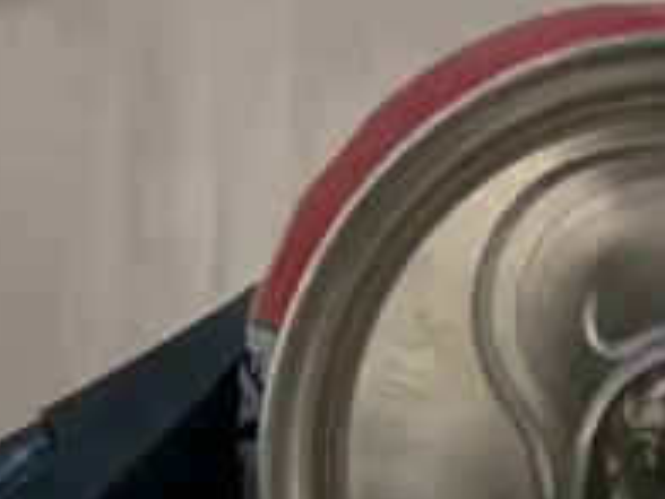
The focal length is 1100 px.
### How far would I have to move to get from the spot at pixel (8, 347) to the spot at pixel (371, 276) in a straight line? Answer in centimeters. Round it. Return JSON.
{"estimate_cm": 14}

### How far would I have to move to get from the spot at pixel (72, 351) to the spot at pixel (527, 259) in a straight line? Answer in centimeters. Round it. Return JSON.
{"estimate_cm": 14}

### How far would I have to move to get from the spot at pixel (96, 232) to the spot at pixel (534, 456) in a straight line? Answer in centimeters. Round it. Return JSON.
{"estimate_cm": 14}

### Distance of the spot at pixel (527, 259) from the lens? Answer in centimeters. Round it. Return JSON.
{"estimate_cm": 8}

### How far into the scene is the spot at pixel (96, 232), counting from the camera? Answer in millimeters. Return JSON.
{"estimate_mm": 203}

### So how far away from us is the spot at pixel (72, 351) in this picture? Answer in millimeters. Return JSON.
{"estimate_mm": 201}

